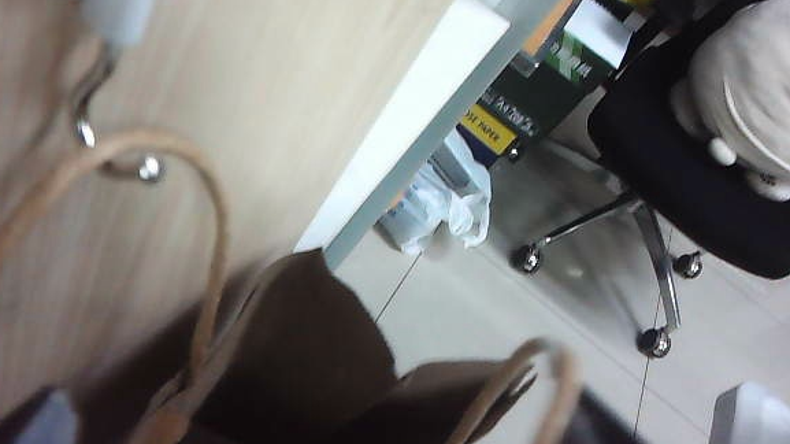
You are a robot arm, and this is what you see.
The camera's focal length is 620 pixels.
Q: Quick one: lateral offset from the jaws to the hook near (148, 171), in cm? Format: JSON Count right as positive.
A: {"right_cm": -2.0}
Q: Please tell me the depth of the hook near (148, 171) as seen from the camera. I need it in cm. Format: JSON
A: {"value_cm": 8.5}
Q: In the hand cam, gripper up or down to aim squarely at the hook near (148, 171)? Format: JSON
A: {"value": "up"}
